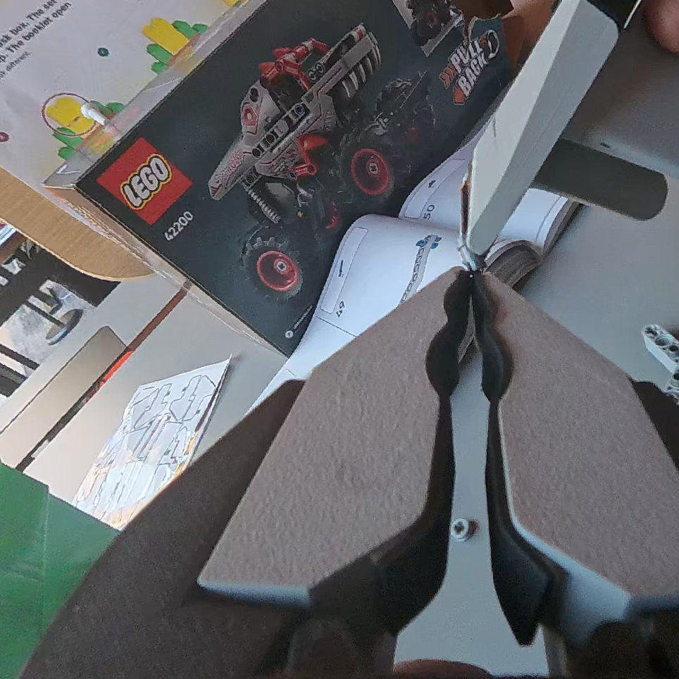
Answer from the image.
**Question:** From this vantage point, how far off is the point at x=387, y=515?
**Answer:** ~2.9 inches

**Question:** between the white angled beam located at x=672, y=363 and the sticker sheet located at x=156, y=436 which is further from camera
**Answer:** The sticker sheet

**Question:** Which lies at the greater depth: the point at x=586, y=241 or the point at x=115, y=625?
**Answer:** The point at x=586, y=241

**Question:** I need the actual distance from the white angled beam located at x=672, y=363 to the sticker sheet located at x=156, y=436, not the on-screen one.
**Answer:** ~13.0 inches

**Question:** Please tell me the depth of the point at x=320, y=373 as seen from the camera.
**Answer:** ~4.0 inches

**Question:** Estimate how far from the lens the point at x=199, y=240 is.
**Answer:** ~12.4 inches

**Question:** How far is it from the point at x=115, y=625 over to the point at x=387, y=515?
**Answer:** ~1.2 inches

